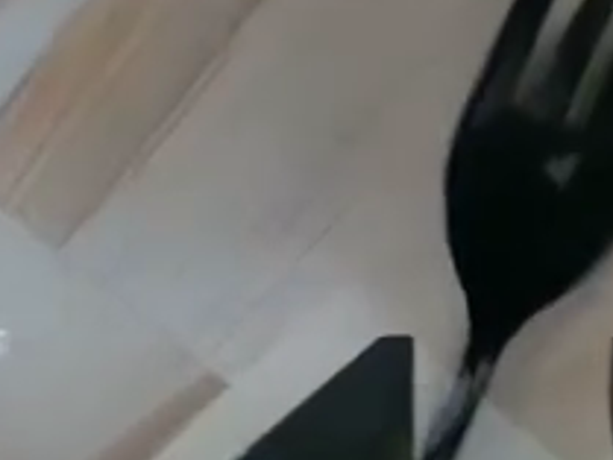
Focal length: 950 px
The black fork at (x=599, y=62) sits 0.10 m from the camera.
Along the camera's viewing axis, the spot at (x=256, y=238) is 0.12 m out.
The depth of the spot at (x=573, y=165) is 0.11 m.
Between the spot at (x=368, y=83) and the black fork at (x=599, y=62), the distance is 0.03 m.
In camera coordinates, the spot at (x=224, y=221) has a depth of 0.12 m.
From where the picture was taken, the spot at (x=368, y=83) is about 0.11 m away.
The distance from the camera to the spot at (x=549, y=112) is 0.11 m.
